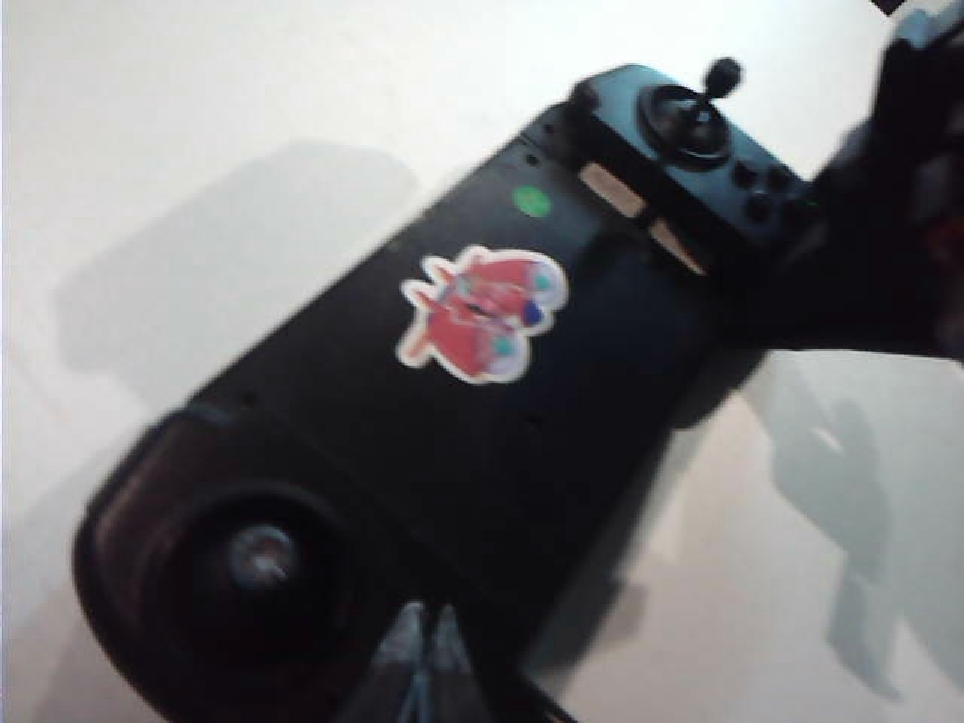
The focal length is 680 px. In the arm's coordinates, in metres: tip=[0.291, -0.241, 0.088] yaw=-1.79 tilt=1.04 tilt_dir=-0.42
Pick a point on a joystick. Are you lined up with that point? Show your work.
Joystick: pixel (258, 558)
Going straight down, the gripper lands at: (356, 672)
Offset right in the image ≈ -0.024 m
Offset up in the image ≈ 0.013 m
Image right, in the arm's axes = (cos(yaw), sin(yaw)) = (cos(-1.79), sin(-1.79)) = (-0.217, -0.976)
Image up, in the arm's axes = (-sin(yaw), cos(yaw)) = (0.976, -0.217)
Move = offset right * image right + offset up * image up = -0.024 * (-0.217, -0.976) + 0.013 * (0.976, -0.217) = (0.018, 0.021) m
New position = tip + move = (0.291, -0.241) + (0.018, 0.021) = (0.309, -0.220) m
Distance to move = sqrt(0.018^2 + 0.021^2) = 0.028 m
Lined up (within 0.02 m)? 0.028 >= 0.02, so no
